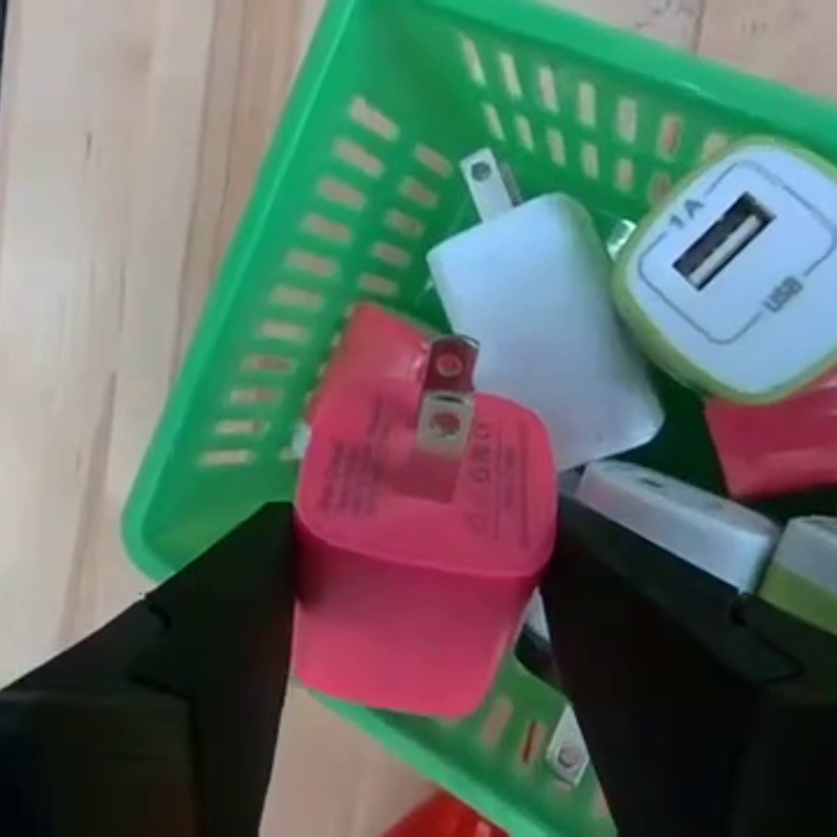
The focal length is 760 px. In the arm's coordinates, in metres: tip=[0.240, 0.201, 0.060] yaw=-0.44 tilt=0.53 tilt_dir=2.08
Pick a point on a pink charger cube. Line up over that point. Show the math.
Pink charger cube: at (421, 524)
Going straight down, the gripper lands at: (437, 542)
Error right in the picture ≈ 0.003 m
Error up in the picture ≈ 0.005 m
Picture right, in the arm's axes = (cos(yaw), sin(yaw)) = (cos(-0.44), sin(-0.44)) = (0.905, -0.426)
Picture up, in the arm's axes = (-sin(yaw), cos(yaw)) = (0.426, 0.905)
Move = error right × picture right + error up × picture up = 0.003 × (0.905, -0.426) + 0.005 × (0.426, 0.905) = (0.005, 0.003) m
New position = tip + move = (0.240, 0.201) + (0.005, 0.003) = (0.245, 0.204) m
Length of the move = √(0.005² + 0.003²) = 0.006 m
Lined up already (within 0.02 m)? 0.006 < 0.02, so yes
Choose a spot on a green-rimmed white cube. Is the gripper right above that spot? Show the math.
Green-rimmed white cube: at (763, 245)
Going straight down, the gripper lands at: (437, 542)
Error right in the picture ≈ 0.041 m
Error up in the picture ≈ 0.042 m
Picture right, in the arm's axes = (cos(yaw), sin(yaw)) = (cos(-0.44), sin(-0.44)) = (0.905, -0.426)
Picture up, in the arm's axes = (-sin(yaw), cos(yaw)) = (0.426, 0.905)
Move = error right × picture right + error up × picture up = 0.041 × (0.905, -0.426) + 0.042 × (0.426, 0.905) = (0.055, 0.021) m
New position = tip + move = (0.240, 0.201) + (0.055, 0.021) = (0.295, 0.222) m
Length of the move = √(0.055² + 0.021²) = 0.059 m
Lined up (within 0.02 m)? 0.059 ≥ 0.02, so no
